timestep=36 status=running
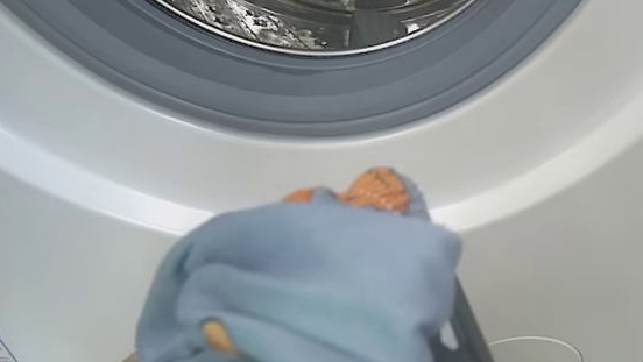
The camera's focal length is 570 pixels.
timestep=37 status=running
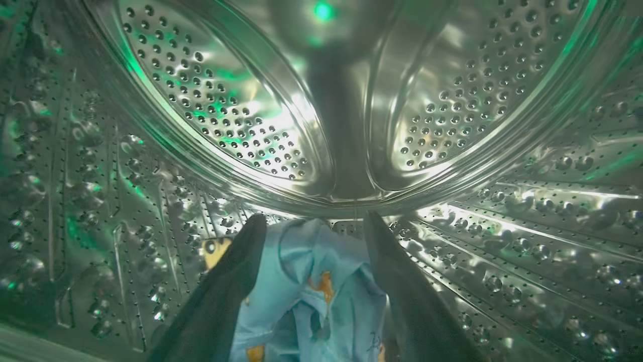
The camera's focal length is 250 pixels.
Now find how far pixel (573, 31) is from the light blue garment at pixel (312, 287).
28.9 cm

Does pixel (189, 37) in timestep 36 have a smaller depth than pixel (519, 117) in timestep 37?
No

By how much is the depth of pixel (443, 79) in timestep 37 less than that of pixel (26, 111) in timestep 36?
10.3 cm

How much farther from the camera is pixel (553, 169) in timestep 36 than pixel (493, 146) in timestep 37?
5.3 cm

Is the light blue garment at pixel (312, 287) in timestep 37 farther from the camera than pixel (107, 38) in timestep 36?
No

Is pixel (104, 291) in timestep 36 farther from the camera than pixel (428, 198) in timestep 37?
Yes

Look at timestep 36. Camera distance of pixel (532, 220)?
33.6 cm

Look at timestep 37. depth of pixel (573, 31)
19.2 cm

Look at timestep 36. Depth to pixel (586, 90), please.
29.2 cm

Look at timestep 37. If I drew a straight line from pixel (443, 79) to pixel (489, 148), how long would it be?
9.8 cm

